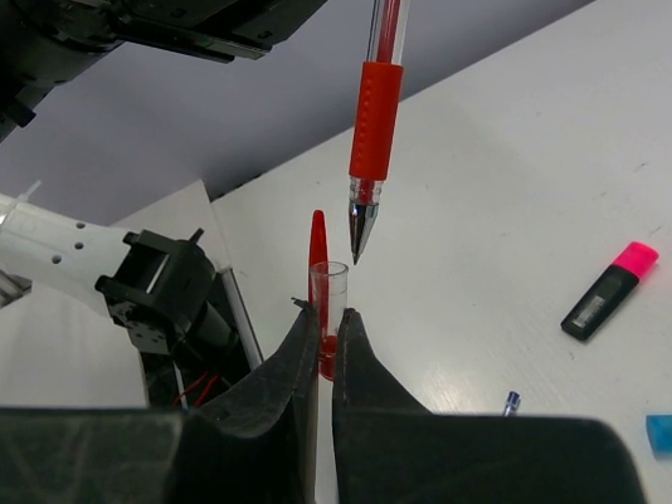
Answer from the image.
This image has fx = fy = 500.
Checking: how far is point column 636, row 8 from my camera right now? 26.2 inches
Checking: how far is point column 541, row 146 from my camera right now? 21.8 inches
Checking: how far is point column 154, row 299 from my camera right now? 15.2 inches
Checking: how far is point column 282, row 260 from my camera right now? 22.4 inches
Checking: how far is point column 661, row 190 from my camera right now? 18.4 inches
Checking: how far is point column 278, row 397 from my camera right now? 3.3 inches
